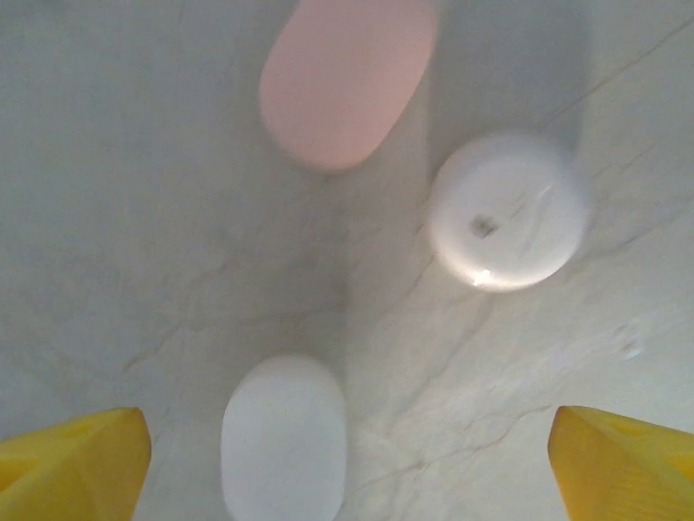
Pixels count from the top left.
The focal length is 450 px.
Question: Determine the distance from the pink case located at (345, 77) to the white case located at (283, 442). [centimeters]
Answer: Just about 11.2 cm.

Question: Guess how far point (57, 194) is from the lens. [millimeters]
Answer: Depth: 155 mm.

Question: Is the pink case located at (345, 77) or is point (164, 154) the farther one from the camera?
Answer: Point (164, 154) is farther.

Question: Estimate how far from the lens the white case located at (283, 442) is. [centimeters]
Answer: The white case located at (283, 442) sits about 13.9 cm away.

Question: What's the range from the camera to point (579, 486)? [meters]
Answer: About 0.076 m.

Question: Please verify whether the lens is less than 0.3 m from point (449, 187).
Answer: Yes.

